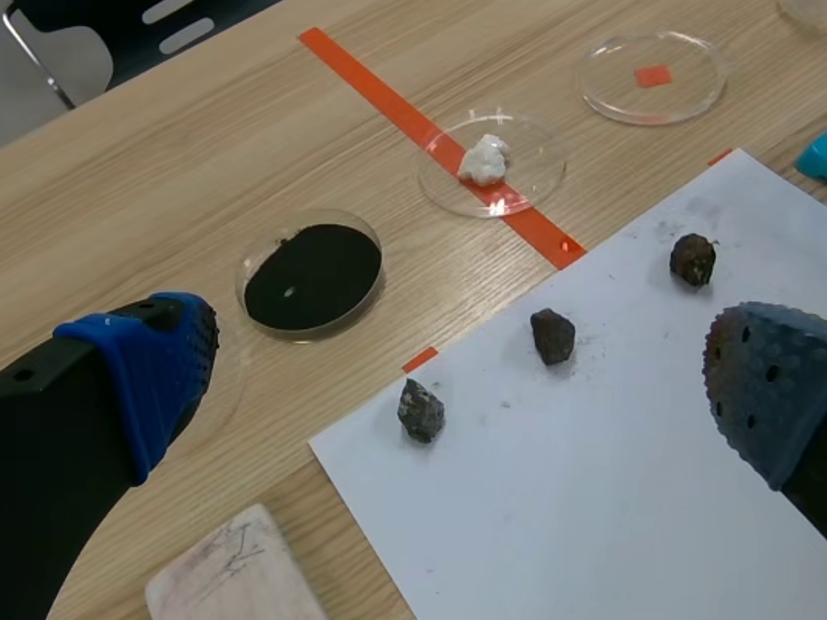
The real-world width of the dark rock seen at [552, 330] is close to 0.018 meters.
